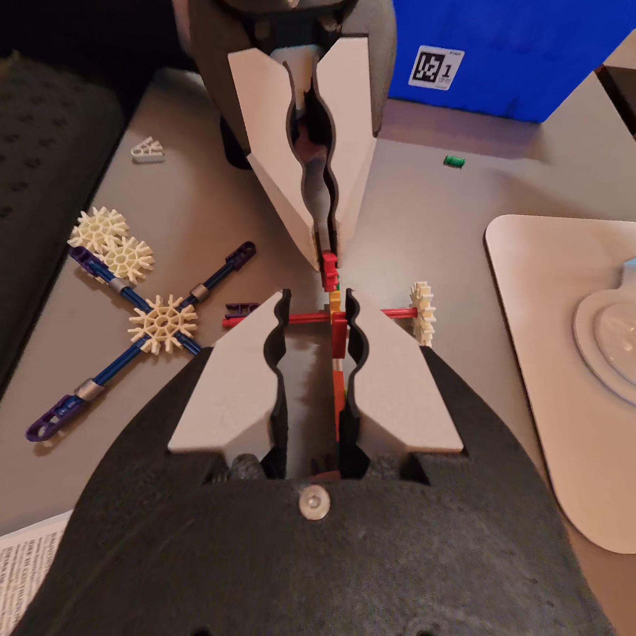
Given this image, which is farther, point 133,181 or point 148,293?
point 133,181

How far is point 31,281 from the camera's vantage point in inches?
6.43

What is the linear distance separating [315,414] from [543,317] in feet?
0.58

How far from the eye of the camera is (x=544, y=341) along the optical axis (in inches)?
7.23

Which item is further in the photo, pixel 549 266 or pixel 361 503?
pixel 549 266

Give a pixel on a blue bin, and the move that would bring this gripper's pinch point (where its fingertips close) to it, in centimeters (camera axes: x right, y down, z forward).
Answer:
(516,51), offset (16.8, -21.1, 7.4)

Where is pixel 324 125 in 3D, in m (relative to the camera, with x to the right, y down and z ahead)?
(0.003, -0.099, 0.136)

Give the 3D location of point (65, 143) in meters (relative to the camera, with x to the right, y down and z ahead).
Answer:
(-0.184, -0.127, 0.194)

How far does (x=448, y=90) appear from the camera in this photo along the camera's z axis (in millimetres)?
262

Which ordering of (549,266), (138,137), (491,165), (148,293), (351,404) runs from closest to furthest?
(351,404)
(148,293)
(549,266)
(138,137)
(491,165)

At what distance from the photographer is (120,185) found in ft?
0.69

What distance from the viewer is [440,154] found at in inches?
9.92

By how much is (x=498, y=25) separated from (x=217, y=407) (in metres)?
0.34

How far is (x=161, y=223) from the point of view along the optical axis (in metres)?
0.20

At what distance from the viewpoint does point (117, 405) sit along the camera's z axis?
0.497ft

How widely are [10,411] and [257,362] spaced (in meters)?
0.17

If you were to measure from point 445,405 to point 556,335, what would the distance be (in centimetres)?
17.4

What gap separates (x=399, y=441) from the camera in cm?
6.4
